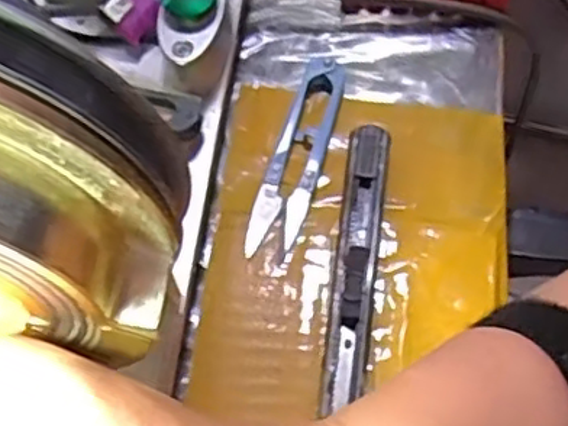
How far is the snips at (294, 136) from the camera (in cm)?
36.4
